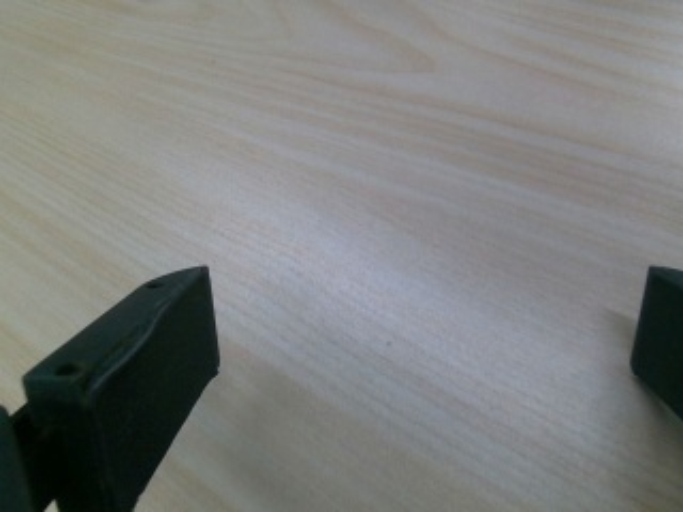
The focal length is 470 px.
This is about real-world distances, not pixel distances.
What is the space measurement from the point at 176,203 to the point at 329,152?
6.0 centimetres

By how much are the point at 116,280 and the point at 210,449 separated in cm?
7.0

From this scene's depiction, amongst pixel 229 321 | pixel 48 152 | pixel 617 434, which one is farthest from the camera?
pixel 48 152

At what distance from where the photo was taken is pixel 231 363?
0.458ft

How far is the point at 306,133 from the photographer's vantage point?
18.5cm

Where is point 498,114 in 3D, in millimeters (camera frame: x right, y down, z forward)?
(59, -53, 169)

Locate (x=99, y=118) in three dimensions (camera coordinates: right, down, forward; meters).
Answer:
(-0.105, -0.060, 0.212)

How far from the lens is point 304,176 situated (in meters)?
0.173

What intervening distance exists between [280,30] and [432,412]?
179mm

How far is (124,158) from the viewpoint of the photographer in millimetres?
195

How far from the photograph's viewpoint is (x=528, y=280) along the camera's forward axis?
0.133 m

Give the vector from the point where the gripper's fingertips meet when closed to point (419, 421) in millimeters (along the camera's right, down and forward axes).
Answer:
(1, 37, 9)

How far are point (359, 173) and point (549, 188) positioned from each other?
0.066 meters

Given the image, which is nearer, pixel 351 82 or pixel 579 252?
pixel 579 252

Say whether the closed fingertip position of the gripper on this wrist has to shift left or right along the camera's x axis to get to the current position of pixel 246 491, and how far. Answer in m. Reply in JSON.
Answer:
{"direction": "left", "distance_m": 0.043}

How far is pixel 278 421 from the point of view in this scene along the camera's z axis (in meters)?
0.128

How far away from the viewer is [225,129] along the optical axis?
0.194m

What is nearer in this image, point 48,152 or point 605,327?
point 605,327

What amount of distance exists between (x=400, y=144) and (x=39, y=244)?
13.8cm

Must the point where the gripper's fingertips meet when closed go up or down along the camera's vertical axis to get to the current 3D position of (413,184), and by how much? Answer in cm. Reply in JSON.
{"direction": "up", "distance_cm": 3.1}

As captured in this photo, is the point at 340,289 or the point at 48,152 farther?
the point at 48,152

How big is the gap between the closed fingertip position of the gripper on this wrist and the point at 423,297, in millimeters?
28

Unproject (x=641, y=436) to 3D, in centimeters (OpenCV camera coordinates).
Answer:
(7.4, 4.5, 10.8)

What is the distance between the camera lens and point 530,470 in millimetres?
109

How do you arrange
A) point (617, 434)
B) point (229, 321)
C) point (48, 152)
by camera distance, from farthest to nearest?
point (48, 152)
point (229, 321)
point (617, 434)

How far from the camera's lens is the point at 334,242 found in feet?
0.509

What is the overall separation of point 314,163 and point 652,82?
13.0 centimetres
